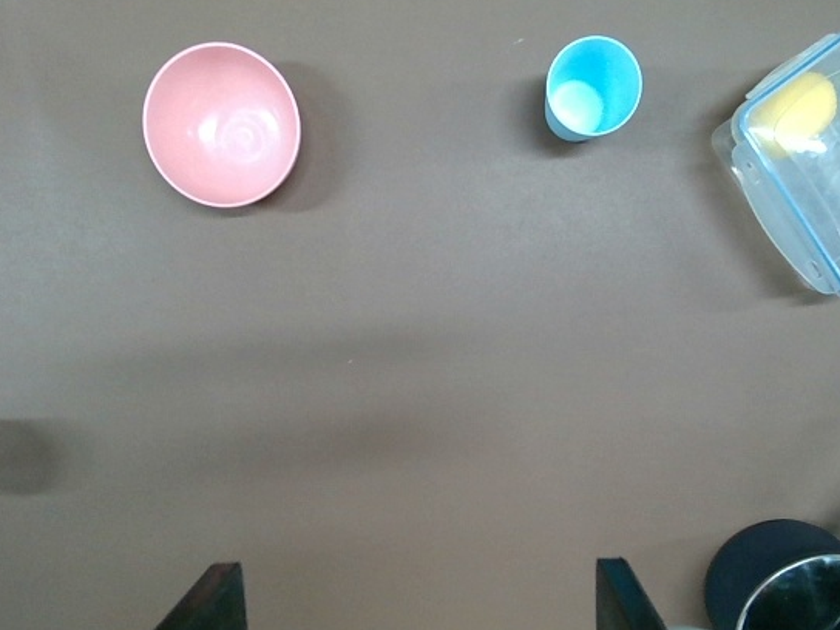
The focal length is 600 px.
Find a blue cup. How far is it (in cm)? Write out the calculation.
Location: (593, 85)
Endpoints: (547, 88), (641, 88)
Span in the image = 641 − 547 = 94 px
Real span ≈ 8.5 cm
Depth = focal length × real span ÷ span in the image = 600 × 8.5 ÷ 94 = 54.3 cm
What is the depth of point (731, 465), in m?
0.606
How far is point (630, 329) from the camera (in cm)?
58.4
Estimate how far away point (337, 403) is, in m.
0.594
